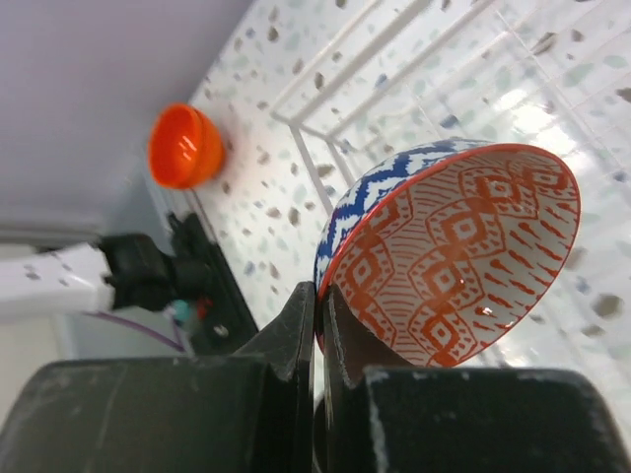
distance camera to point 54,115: 56.2 cm
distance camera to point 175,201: 62.0 cm
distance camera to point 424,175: 11.6 cm
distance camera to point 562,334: 29.6 cm
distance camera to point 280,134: 48.6 cm
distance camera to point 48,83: 52.1 cm
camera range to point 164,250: 63.3 cm
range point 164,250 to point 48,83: 28.0 cm
